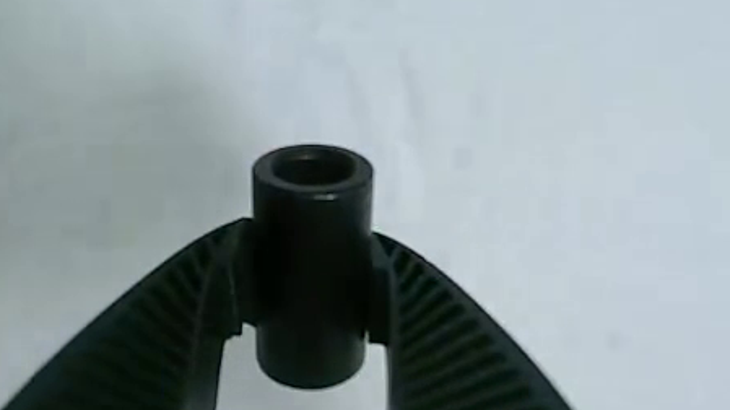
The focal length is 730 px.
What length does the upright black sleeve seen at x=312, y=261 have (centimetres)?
4 centimetres end to end.
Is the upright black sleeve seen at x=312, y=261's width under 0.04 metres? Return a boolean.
true
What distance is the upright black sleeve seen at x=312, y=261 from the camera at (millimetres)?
Close to 121 millimetres.
